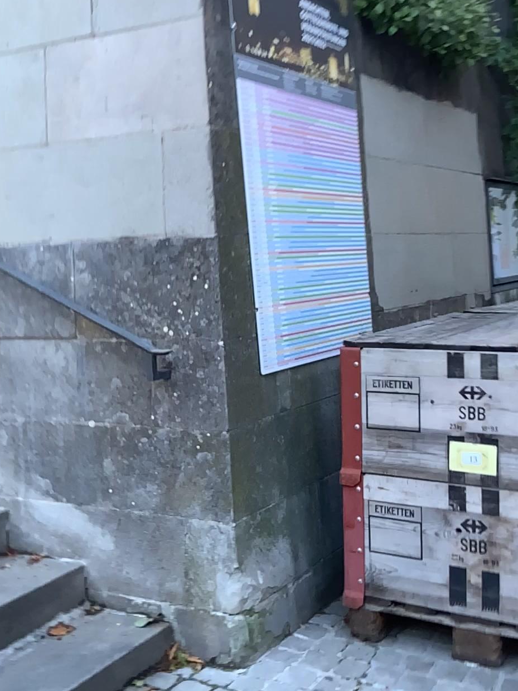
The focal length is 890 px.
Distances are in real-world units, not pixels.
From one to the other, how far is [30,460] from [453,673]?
1480mm

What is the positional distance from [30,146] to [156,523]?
1286mm

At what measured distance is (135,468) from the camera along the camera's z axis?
9.15 feet

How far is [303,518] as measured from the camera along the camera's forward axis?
9.60 feet

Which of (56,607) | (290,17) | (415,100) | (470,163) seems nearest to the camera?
(56,607)

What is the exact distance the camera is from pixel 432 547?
270 cm

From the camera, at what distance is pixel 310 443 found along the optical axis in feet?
9.62

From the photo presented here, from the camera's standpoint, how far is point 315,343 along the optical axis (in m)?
3.05

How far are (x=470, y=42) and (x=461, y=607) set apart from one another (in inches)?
103

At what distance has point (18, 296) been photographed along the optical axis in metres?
2.95

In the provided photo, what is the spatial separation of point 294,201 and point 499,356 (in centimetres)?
88

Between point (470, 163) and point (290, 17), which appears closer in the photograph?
point (290, 17)

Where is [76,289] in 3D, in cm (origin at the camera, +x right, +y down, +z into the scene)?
(-58, -18, 285)

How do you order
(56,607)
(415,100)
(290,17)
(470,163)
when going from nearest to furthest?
(56,607) → (290,17) → (415,100) → (470,163)

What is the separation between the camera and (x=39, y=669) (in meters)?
2.43

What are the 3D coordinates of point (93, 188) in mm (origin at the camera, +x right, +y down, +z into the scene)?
(-521, -495, 2794)

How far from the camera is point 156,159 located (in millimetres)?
2685

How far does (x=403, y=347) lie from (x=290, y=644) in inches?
38.8

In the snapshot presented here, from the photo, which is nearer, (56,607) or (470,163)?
(56,607)

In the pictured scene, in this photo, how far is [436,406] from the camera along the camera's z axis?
265 cm

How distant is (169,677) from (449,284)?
254cm

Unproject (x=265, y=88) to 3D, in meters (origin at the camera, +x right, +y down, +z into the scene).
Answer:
(0.02, -0.84, 2.90)
